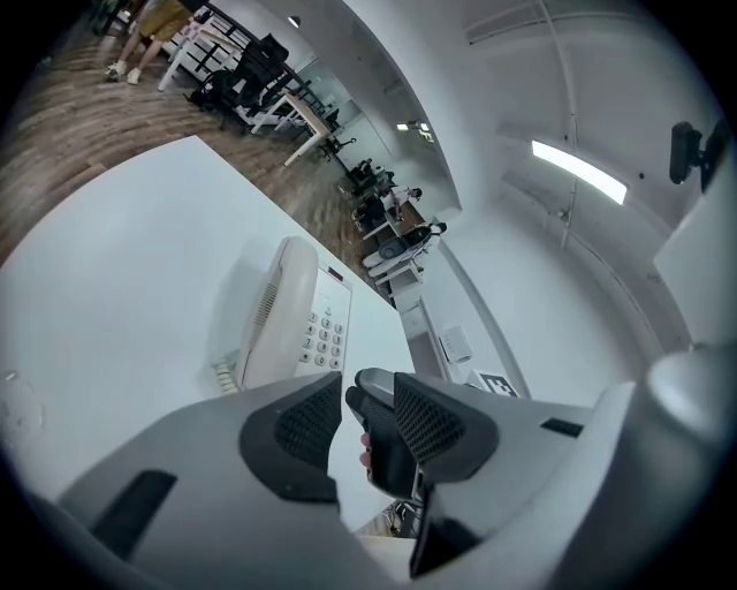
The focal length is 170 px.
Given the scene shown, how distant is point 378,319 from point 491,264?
2548mm

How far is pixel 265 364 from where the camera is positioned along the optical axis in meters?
0.141

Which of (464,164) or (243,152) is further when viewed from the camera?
(464,164)

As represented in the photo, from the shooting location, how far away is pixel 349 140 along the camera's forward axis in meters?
4.726

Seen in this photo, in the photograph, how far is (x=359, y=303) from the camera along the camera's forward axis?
481 millimetres

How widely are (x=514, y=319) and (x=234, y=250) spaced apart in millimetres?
2586

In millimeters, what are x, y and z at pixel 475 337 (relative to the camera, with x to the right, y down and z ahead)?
(1369, 607, 2001)

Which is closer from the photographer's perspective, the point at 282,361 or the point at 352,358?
the point at 282,361

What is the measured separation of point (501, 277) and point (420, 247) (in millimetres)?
1277

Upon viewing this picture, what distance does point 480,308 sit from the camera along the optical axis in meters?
2.122

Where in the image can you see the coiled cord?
[226,375]

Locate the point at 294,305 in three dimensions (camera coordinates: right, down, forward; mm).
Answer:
(-74, 16, 165)

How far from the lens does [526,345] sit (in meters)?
1.572

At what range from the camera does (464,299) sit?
7.625 ft

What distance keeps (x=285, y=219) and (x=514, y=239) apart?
10.393 feet

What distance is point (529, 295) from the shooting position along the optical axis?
1.782 metres

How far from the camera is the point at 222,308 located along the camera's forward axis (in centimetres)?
17.6

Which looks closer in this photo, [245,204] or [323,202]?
[245,204]
